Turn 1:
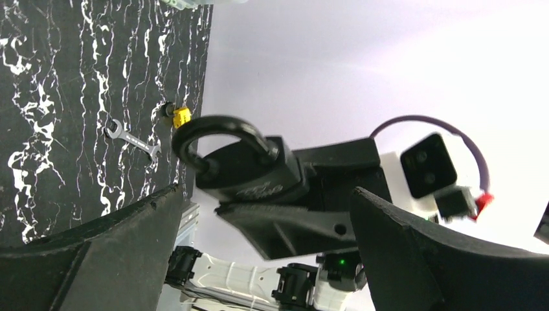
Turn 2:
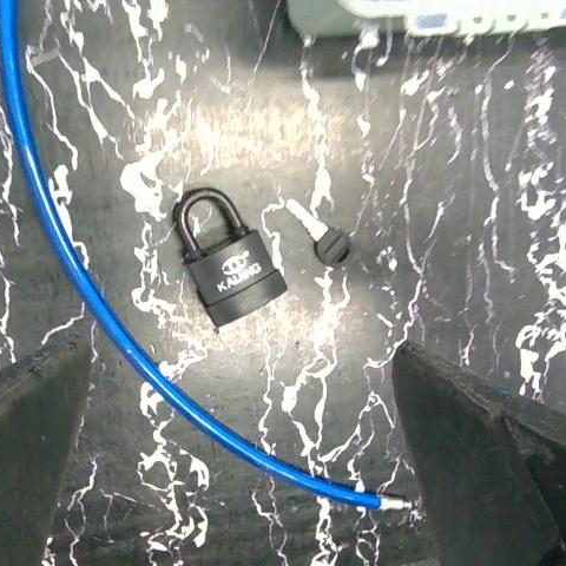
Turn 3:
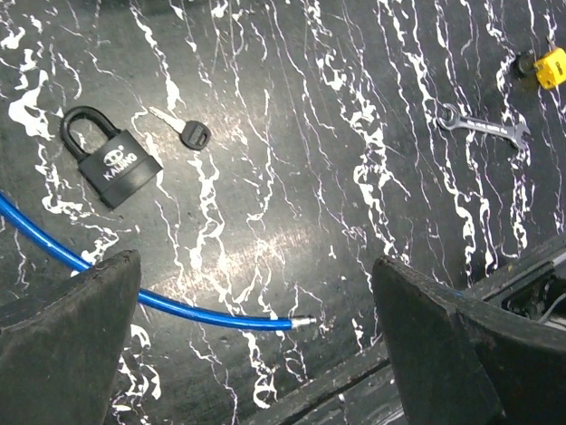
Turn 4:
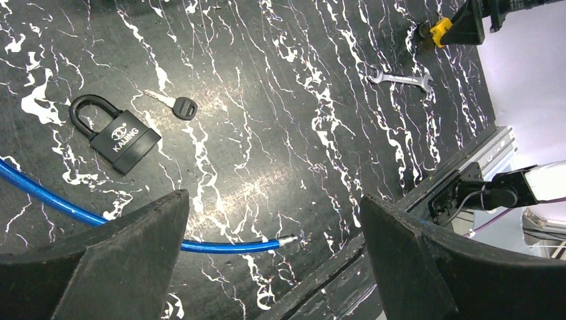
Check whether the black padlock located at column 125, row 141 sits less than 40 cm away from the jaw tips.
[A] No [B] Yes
B
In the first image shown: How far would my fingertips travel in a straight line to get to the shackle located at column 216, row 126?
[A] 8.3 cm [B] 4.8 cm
B
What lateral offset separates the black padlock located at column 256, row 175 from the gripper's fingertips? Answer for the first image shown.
left by 0.4 cm
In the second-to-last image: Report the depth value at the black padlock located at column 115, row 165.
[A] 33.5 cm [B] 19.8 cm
A
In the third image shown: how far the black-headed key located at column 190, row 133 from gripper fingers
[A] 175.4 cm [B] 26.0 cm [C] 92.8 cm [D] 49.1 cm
B
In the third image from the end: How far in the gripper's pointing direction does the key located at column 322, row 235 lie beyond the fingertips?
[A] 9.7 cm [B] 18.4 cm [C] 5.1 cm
B
